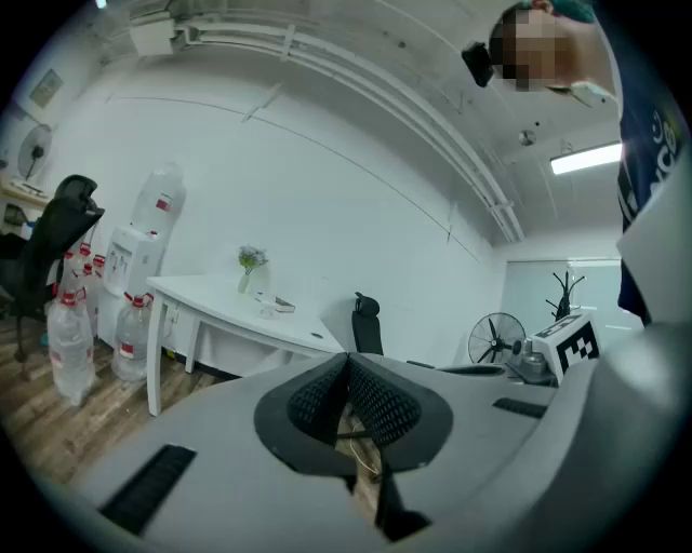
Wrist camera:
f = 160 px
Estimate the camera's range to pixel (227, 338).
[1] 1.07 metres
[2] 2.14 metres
[1] 1.07 metres
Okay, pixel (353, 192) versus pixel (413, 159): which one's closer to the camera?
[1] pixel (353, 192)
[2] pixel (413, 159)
[1] pixel (353, 192)
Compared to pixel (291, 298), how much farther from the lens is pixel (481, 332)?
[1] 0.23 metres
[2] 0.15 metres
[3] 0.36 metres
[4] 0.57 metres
[4] 0.57 metres
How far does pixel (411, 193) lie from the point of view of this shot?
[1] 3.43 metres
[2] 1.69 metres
[2] 1.69 metres
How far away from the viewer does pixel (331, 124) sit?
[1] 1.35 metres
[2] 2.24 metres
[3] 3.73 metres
[1] 1.35 metres
